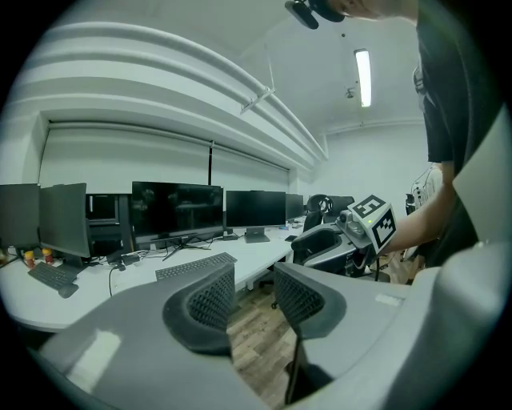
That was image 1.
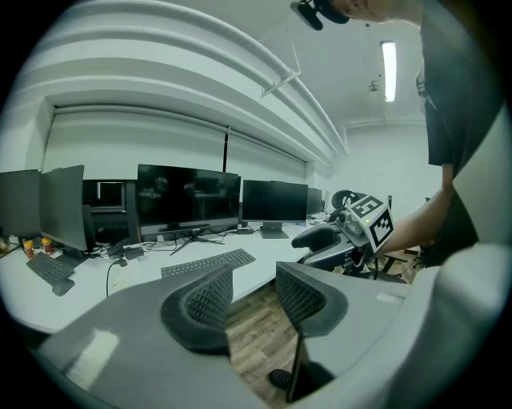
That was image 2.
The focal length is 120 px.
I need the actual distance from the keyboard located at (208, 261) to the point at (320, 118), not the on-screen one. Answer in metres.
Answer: Roughly 1.76 m.
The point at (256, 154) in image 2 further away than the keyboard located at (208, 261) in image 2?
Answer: Yep.
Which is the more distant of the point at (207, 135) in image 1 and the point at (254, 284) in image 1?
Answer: The point at (254, 284) in image 1.
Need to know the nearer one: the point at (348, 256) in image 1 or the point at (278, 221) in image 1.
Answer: The point at (348, 256) in image 1.
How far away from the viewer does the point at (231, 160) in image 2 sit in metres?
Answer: Roughly 1.26 m.
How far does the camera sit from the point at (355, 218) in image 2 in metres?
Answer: Roughly 0.18 m.
